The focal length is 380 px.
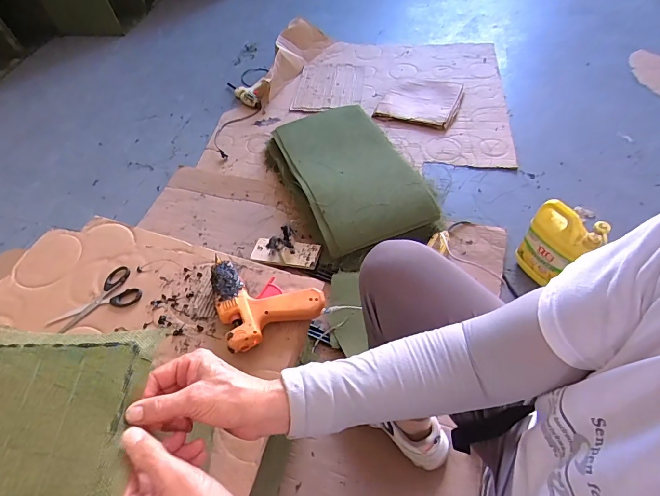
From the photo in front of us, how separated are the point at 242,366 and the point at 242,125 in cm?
111.0

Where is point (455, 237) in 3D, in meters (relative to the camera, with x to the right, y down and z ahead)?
(0.353, -0.029, 1.069)

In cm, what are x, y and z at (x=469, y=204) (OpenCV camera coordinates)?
(41.6, -13.0, 113.3)

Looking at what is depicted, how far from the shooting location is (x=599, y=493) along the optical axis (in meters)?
0.260

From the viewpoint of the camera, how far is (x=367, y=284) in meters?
0.512

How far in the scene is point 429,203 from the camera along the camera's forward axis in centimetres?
104.8

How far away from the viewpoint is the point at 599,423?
10.88 inches

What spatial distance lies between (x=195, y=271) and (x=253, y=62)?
4.478 ft

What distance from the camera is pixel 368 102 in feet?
4.742

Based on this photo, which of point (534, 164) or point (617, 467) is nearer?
point (617, 467)

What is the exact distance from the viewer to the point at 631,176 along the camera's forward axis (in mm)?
1152

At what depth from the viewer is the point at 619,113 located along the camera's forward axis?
132.7 centimetres

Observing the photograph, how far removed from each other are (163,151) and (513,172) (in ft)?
4.027

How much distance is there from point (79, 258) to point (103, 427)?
0.511 metres

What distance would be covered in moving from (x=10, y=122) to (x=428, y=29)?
188.6 centimetres

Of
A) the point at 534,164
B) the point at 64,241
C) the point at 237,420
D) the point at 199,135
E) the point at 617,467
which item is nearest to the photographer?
the point at 617,467

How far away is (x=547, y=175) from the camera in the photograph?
3.880 ft

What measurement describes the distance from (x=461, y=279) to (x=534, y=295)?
0.175 m

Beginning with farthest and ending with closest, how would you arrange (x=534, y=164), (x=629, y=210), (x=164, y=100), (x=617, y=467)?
(x=164, y=100)
(x=534, y=164)
(x=629, y=210)
(x=617, y=467)

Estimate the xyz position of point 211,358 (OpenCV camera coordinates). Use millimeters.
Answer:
(-110, 102, 353)

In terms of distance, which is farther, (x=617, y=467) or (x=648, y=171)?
(x=648, y=171)

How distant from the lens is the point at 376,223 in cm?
103.7
